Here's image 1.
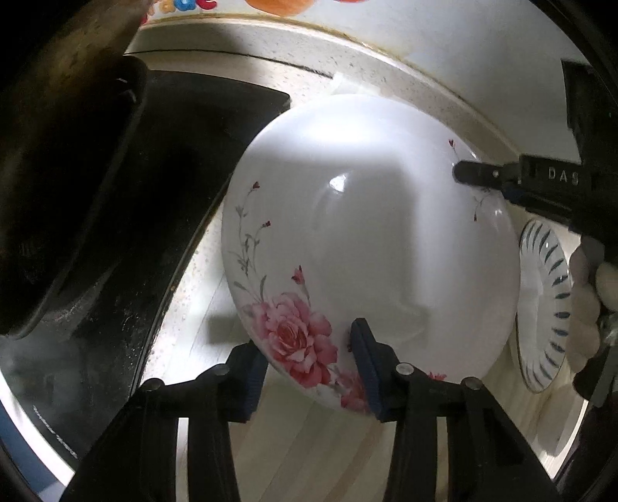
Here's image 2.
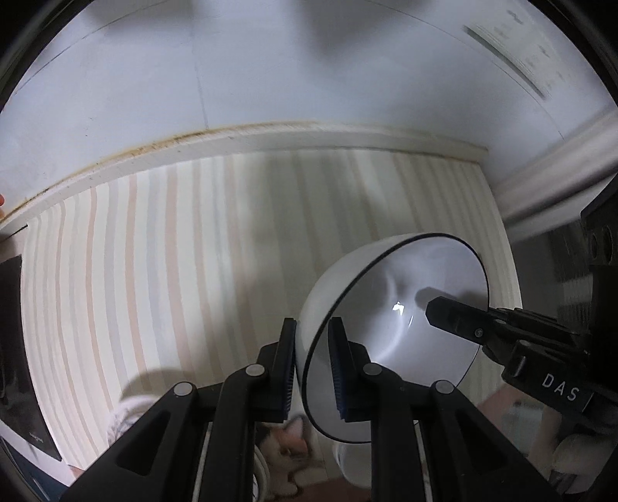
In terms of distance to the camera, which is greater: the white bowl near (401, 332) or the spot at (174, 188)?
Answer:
It would be the spot at (174, 188).
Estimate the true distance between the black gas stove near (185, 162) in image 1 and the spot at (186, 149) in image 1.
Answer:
I'd say 1.3 cm.
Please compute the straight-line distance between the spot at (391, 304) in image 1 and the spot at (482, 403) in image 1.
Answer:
~10.0 cm
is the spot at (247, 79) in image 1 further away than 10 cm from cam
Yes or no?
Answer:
yes
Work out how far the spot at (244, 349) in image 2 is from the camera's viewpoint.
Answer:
Approximately 24.3 cm.
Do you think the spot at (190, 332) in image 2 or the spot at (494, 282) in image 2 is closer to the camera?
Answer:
The closer one is the spot at (190, 332) in image 2.
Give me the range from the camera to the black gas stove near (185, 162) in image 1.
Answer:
Looks like 13.8 cm.
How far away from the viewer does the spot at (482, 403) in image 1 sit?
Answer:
Depth: 5.1 cm.
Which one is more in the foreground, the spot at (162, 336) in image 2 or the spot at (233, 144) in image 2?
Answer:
Closer: the spot at (162, 336) in image 2
